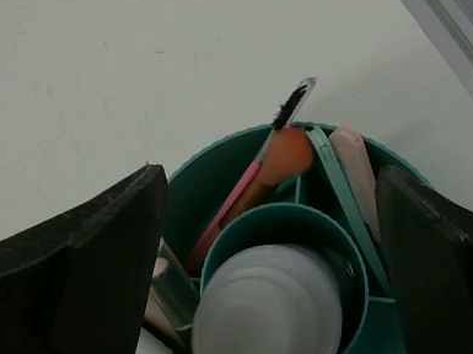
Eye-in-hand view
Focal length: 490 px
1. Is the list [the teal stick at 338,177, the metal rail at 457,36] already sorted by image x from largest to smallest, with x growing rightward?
No.
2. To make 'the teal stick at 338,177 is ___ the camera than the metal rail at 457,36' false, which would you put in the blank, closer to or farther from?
Farther from.
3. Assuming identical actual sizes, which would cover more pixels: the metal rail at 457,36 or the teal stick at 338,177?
The teal stick.
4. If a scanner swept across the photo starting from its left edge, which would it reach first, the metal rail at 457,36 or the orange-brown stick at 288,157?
The orange-brown stick.
